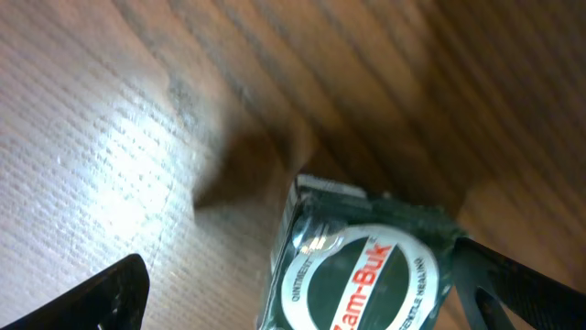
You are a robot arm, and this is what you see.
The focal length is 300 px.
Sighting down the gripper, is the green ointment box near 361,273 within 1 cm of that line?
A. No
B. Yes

A

